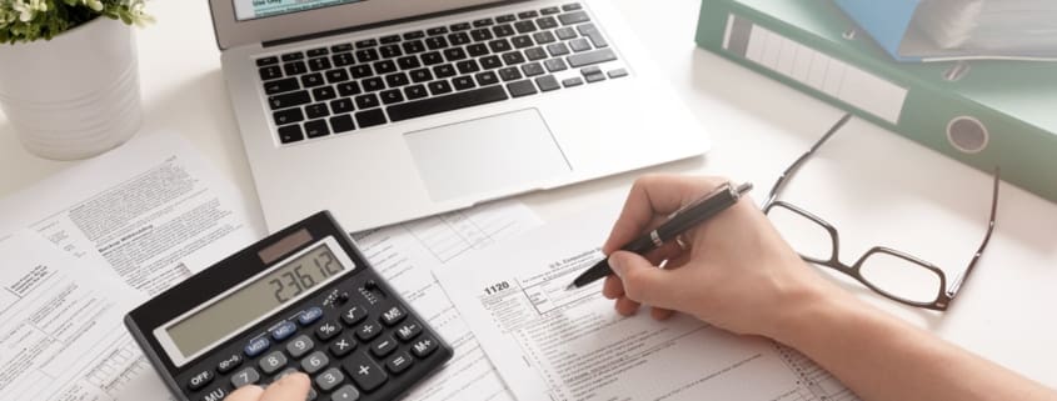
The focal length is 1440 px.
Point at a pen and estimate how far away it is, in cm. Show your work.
Position in the image: (671, 227)
Opposite edges: (566, 289), (748, 183)
Apparent size = sqrt((748 - 566)^2 + (289 - 183)^2) = 211 px
Real size ≈ 13.0 cm
Depth = focal length * real size / apparent size = 1440 * 13.0 / 211 = 88.7 cm
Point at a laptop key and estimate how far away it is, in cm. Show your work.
Position in the image: (447, 103)
Opposite edges: (389, 114), (505, 91)
Apparent size = sqrt((505 - 389)^2 + (114 - 91)^2) = 118 px
Real size ≈ 8.6 cm
Depth = focal length * real size / apparent size = 1440 * 8.6 / 118 = 104.9 cm
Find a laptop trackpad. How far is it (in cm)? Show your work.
Position in the image: (487, 155)
Opposite edges: (415, 161), (559, 148)
Apparent size = sqrt((559 - 415)^2 + (161 - 148)^2) = 145 px
Real size ≈ 10.2 cm
Depth = focal length * real size / apparent size = 1440 * 10.2 / 145 = 101.3 cm
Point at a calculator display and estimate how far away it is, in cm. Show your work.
Position in the image: (255, 300)
Opposite edges: (174, 344), (335, 257)
Apparent size = sqrt((335 - 174)^2 + (344 - 257)^2) = 183 px
Real size ≈ 11.2 cm
Depth = focal length * real size / apparent size = 1440 * 11.2 / 183 = 88.1 cm
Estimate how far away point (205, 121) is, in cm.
104.9
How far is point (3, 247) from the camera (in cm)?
93.5
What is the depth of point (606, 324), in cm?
90.5
